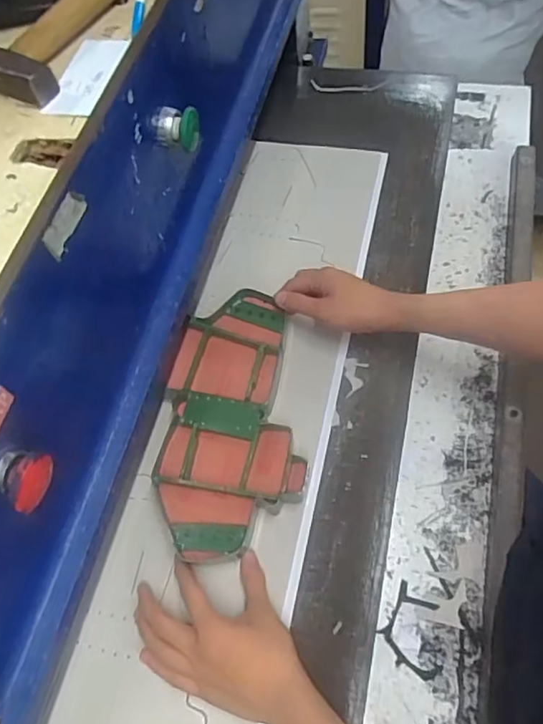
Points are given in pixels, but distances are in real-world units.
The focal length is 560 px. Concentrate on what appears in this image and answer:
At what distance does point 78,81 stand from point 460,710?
618mm

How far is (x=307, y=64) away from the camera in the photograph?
911 millimetres

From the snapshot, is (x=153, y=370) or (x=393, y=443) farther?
(x=393, y=443)

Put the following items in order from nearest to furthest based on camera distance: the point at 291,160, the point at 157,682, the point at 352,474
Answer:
the point at 157,682 < the point at 352,474 < the point at 291,160

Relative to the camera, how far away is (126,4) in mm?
463

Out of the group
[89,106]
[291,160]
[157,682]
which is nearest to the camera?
[89,106]

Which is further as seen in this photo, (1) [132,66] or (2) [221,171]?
(2) [221,171]

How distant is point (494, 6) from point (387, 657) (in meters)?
1.348

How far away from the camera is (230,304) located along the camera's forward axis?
657mm

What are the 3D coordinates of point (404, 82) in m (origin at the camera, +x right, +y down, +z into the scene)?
(0.204, -0.431, 0.864)

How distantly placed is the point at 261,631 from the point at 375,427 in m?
0.236

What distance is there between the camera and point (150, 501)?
0.589m

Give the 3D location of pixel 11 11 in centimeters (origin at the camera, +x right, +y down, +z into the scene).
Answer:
(-23.6, -31.8, 47.9)

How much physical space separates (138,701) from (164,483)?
0.190 m

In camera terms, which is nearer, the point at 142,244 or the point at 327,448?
the point at 142,244

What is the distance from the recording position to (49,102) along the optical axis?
0.410 meters

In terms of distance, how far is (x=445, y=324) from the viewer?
54.7cm

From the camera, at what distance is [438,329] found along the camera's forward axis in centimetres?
56.3

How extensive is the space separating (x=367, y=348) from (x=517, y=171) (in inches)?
13.89

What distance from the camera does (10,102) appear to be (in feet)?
1.370

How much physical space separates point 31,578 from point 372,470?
1.108 ft

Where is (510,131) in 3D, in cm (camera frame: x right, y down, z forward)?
(34.4, -33.4, 82.4)

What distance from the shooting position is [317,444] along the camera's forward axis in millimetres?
603
